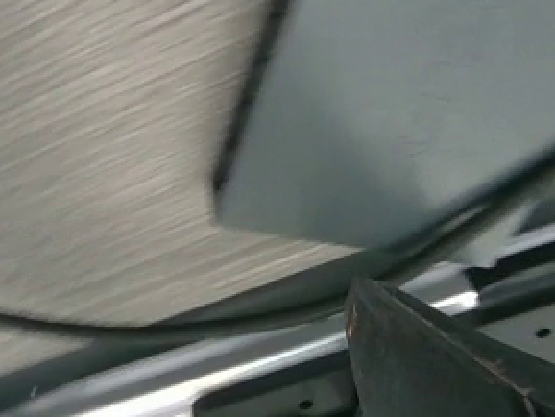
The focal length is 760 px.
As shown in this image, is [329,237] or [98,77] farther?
[329,237]

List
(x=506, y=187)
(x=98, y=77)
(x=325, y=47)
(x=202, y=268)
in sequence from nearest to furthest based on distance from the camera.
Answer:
(x=325, y=47) < (x=98, y=77) < (x=506, y=187) < (x=202, y=268)

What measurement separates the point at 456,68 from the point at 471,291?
0.420 ft

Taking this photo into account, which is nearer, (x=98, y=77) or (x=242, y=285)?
(x=98, y=77)

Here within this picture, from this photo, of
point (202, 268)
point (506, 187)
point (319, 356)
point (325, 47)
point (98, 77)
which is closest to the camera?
point (325, 47)

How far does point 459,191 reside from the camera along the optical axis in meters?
0.250

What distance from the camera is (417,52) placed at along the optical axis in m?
0.216

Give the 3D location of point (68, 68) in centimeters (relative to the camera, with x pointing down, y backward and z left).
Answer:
(-4.4, -22.6, 6.5)

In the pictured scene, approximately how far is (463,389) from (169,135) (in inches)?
6.48

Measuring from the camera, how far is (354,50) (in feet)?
0.695

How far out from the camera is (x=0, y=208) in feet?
0.837

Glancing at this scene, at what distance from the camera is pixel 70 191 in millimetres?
255

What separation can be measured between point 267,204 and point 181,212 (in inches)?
1.63

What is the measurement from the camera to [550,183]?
0.818 ft

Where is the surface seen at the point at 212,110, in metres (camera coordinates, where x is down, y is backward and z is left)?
(-0.032, -0.245, 0.022)

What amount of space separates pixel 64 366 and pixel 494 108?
0.653 feet

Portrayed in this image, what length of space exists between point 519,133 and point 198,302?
13.3 cm

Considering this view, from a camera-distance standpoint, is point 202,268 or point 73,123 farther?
point 202,268

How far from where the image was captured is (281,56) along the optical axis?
0.209m

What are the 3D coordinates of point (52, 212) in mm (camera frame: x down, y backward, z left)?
(1, -260, 80)

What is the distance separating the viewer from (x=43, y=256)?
0.891 feet

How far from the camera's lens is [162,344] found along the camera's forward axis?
315 mm
